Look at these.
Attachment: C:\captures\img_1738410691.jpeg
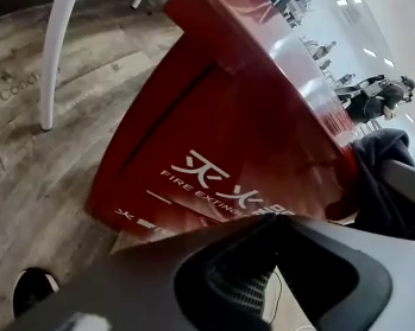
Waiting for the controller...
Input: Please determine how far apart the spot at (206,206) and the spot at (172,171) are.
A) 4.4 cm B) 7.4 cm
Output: B)
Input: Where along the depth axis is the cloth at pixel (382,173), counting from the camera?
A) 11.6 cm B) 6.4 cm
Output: A)
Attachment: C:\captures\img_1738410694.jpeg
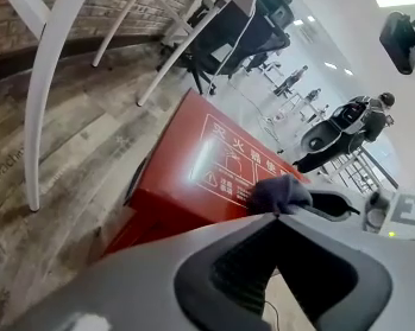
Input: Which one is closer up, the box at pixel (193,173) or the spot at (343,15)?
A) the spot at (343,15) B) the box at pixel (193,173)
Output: B)
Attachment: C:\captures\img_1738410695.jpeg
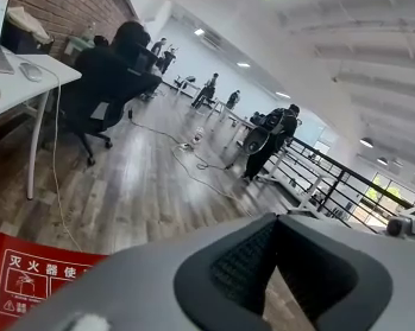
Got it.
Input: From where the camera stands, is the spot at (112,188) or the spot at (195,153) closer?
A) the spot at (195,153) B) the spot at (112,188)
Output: B)
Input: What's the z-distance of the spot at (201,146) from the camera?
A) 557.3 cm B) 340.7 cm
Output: B)
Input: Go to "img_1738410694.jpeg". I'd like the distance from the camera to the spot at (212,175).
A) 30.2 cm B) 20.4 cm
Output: B)
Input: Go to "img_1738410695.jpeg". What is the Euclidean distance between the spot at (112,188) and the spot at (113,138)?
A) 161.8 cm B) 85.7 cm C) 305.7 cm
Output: B)
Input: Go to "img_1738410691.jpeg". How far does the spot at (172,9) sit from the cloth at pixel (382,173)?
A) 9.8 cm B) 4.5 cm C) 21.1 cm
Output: C)
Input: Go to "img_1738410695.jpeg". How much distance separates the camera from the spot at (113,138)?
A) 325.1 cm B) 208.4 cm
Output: B)
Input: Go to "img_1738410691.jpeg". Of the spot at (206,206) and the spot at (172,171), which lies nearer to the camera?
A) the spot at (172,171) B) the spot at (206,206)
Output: A)
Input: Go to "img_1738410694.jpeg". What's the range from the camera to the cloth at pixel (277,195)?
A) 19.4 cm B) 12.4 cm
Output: A)
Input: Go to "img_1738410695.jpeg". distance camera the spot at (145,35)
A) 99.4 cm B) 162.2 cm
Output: A)
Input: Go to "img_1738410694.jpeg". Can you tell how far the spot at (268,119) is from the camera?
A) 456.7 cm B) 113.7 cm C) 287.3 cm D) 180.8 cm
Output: C)
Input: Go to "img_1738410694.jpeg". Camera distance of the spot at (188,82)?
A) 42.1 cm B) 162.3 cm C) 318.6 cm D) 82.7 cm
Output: B)
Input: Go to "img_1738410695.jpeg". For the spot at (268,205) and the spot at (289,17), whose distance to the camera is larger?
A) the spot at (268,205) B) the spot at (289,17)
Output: B)
